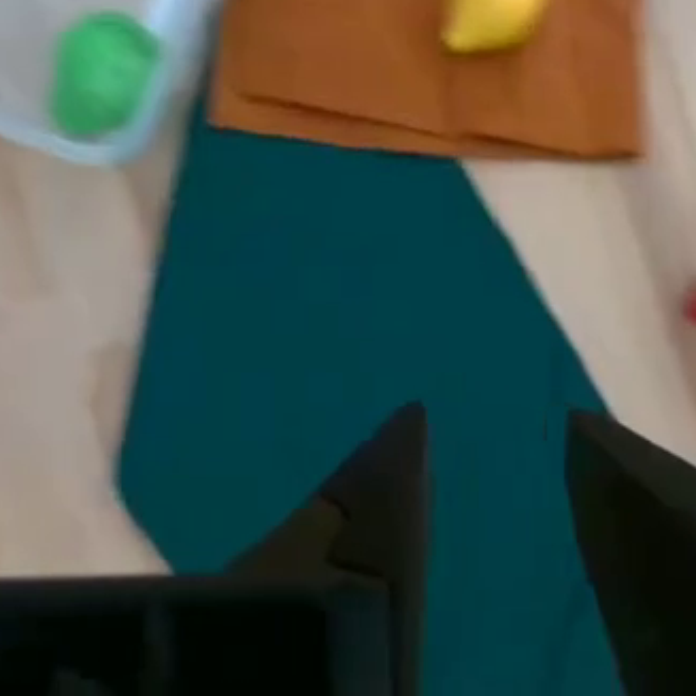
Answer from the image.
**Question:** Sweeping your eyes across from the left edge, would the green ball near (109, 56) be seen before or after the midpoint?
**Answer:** before

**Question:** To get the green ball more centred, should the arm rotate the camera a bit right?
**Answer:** no

